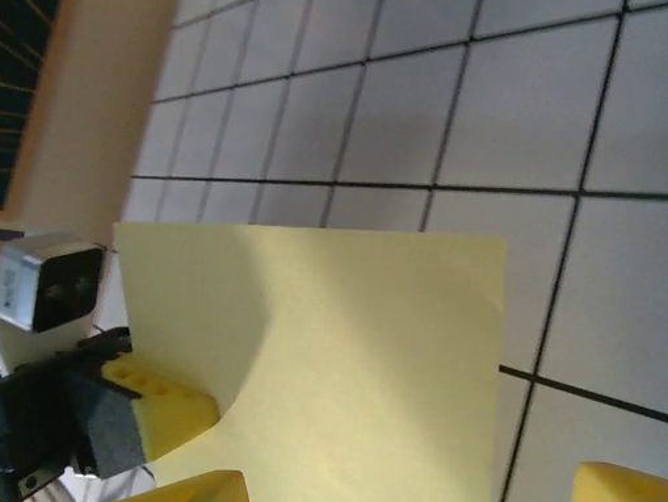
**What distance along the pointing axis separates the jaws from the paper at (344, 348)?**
Still 12.2 centimeters.

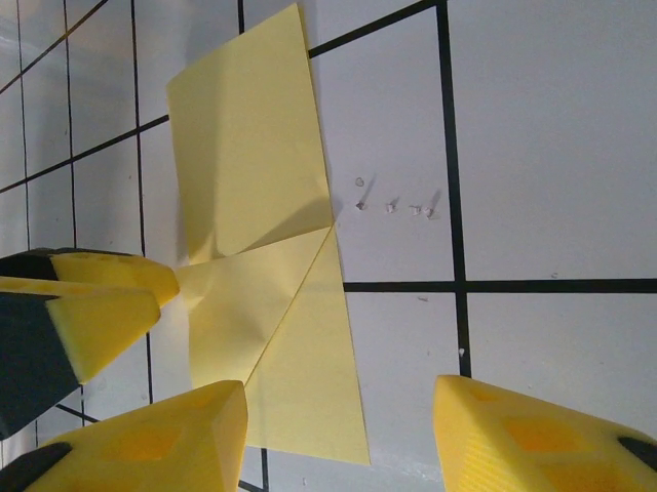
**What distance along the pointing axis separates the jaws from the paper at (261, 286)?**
Still 9.7 centimeters.

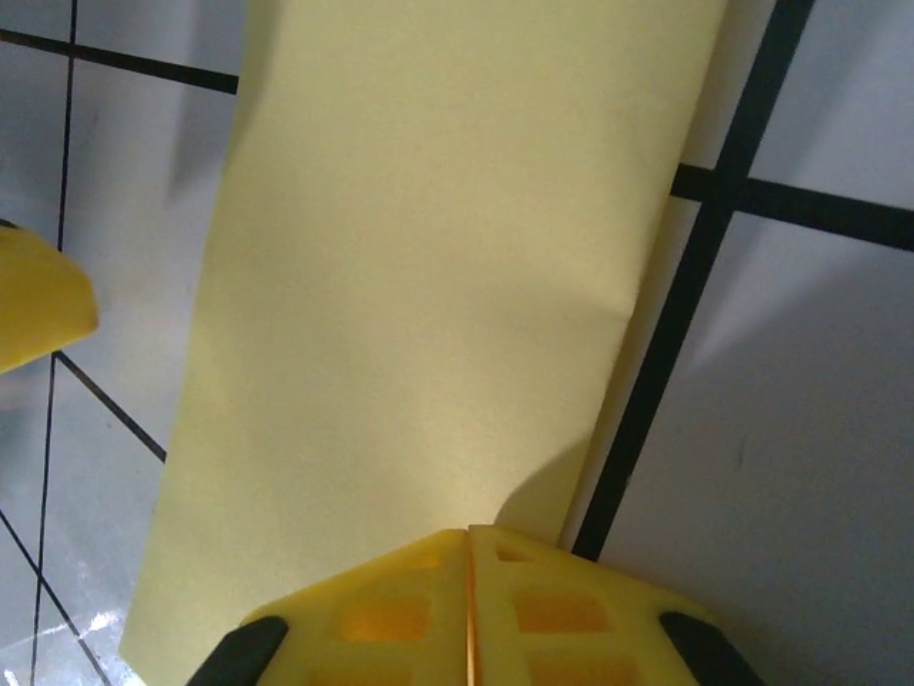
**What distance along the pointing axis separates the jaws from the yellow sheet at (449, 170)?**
Still 2.7 centimeters.

